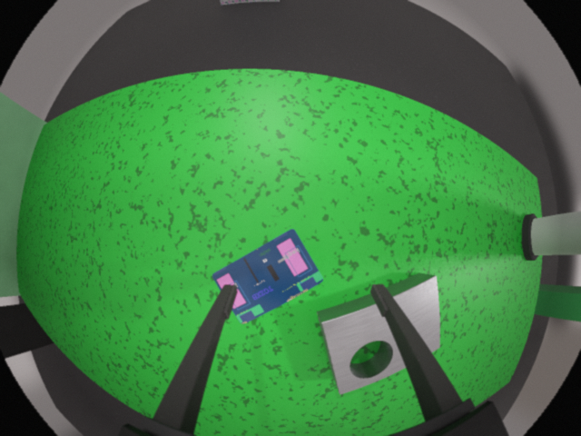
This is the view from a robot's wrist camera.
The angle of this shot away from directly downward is 8 degrees.
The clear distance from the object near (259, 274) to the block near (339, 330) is 2.2 cm.
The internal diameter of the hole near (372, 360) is 4.2 cm.
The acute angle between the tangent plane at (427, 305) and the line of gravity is 90 degrees.
